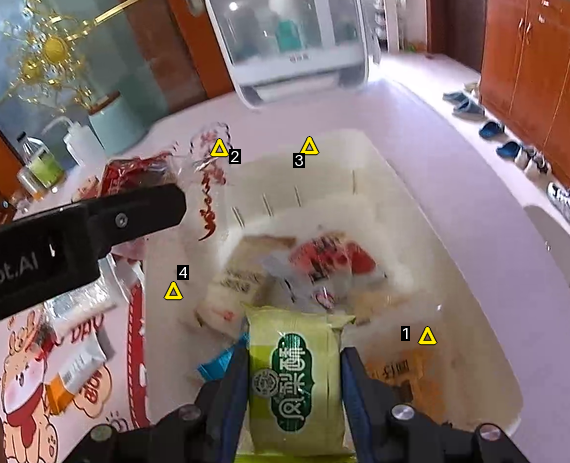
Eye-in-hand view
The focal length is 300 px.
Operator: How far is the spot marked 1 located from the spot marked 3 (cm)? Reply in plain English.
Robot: It comes to 22.0 centimeters.
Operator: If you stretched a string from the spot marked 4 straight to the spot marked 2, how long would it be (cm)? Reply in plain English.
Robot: They're about 30.2 centimeters apart.
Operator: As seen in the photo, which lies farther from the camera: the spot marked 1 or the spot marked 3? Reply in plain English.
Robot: The spot marked 3, I'd say.
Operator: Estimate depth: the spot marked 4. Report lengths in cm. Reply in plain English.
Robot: The depth is 28.0 centimeters.
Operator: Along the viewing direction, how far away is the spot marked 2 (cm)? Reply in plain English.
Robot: About 50.3 centimeters from the camera.
